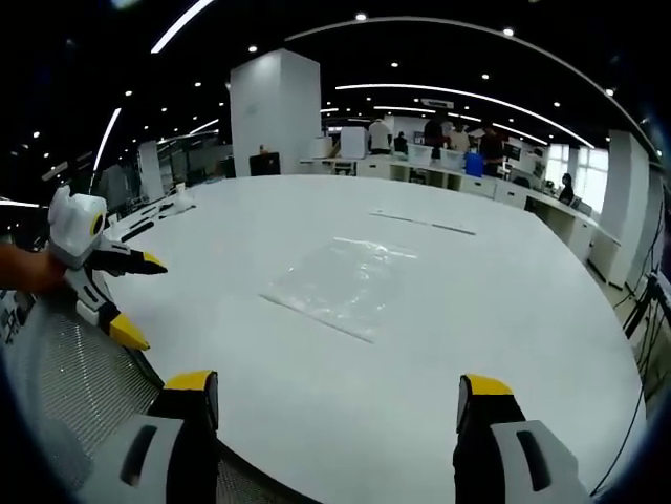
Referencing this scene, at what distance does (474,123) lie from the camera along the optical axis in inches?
153.75

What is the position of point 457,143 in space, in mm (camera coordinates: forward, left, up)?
(2587, -1832, 1904)

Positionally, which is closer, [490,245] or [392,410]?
[392,410]

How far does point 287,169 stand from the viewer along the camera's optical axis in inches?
103.00

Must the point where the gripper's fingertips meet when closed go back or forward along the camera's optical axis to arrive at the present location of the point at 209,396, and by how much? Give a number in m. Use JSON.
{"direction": "back", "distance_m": 0.053}

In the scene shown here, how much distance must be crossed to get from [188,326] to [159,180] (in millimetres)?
6003

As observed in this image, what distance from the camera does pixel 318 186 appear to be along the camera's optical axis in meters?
0.931

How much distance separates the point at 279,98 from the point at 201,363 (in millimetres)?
2993

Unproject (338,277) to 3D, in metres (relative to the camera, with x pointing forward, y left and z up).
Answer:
(0.334, -0.003, -0.013)

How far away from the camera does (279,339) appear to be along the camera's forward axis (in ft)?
0.761

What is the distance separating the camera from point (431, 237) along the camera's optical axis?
456 millimetres

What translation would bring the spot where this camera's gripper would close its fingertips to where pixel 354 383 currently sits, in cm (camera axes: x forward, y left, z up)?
(5.9, -0.6, -5.1)

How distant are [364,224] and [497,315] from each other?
360 millimetres

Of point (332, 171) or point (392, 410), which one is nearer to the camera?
point (392, 410)

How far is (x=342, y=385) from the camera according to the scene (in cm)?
18.5

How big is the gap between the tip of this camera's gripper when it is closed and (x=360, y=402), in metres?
0.075

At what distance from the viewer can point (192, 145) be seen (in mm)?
4140

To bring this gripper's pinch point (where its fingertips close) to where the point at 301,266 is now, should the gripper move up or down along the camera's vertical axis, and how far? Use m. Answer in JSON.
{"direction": "up", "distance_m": 0.060}

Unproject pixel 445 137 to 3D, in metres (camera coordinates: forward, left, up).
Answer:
(2.582, -1.619, 1.970)

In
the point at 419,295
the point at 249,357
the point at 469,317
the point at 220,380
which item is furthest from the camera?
the point at 419,295

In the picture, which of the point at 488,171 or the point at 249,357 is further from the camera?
the point at 488,171

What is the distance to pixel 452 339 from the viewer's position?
22.2cm

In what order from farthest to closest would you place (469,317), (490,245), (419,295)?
1. (490,245)
2. (419,295)
3. (469,317)

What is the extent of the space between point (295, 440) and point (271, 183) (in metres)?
1.160

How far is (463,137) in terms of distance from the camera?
2.518 m

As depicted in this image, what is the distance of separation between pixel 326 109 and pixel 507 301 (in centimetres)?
642.2

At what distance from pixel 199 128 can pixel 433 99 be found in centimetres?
612.8
